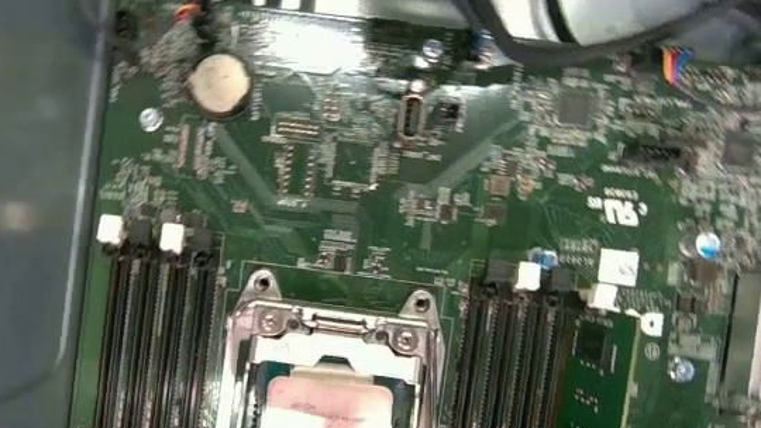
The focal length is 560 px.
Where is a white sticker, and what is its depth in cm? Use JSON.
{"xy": [617, 266], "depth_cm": 19.3}
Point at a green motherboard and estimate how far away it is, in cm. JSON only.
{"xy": [364, 161], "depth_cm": 19.5}
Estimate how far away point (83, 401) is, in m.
0.197
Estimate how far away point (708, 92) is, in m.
0.192
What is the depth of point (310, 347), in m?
0.190
